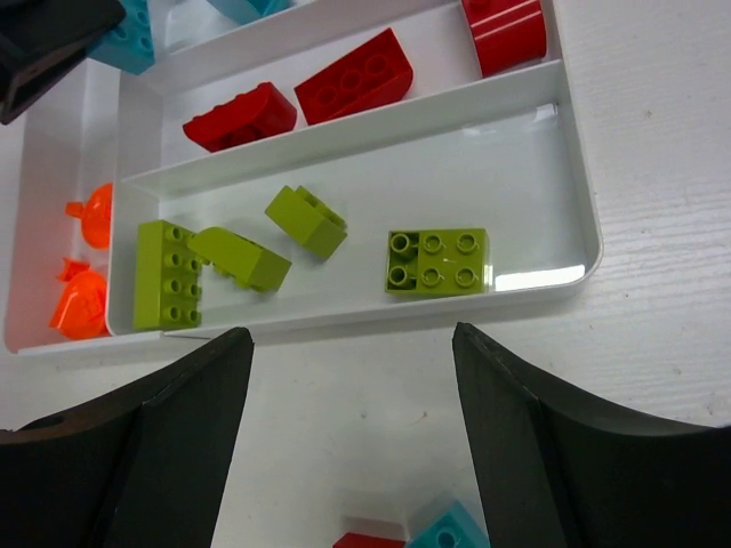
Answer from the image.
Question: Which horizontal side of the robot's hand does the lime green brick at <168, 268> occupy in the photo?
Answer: left

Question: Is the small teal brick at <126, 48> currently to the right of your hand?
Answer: nope

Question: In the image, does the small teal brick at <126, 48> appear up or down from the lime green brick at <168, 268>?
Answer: up

